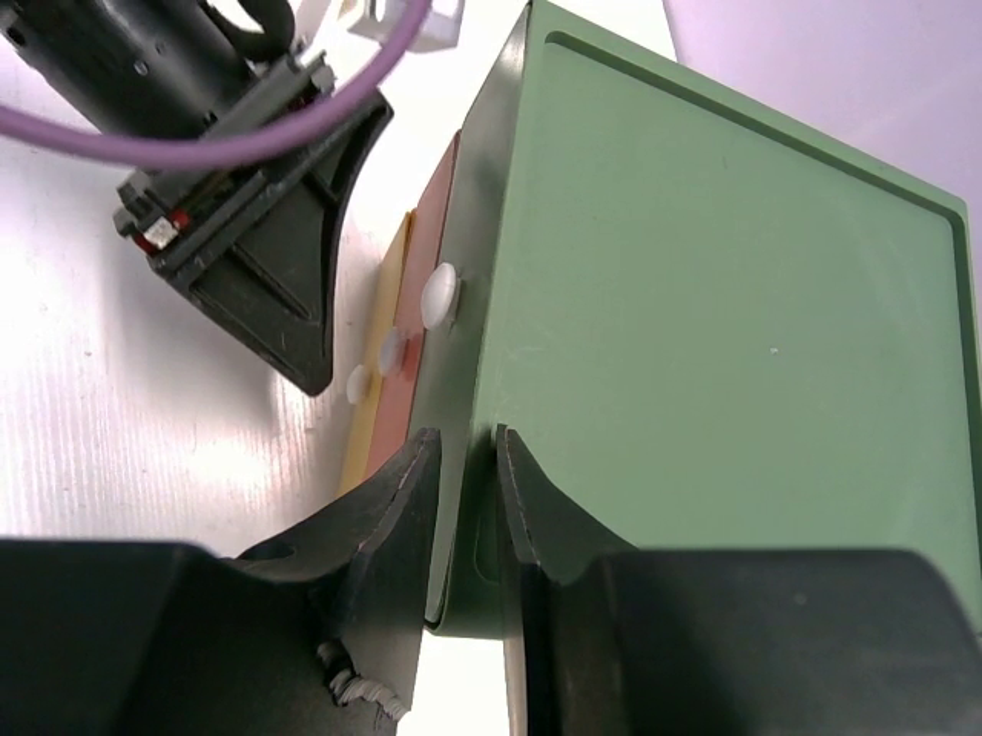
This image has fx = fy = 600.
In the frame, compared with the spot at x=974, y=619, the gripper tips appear higher.
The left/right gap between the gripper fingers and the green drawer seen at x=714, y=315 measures 3in to the right.
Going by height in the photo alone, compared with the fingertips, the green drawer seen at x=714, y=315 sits higher.
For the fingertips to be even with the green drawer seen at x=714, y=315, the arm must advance 2in.
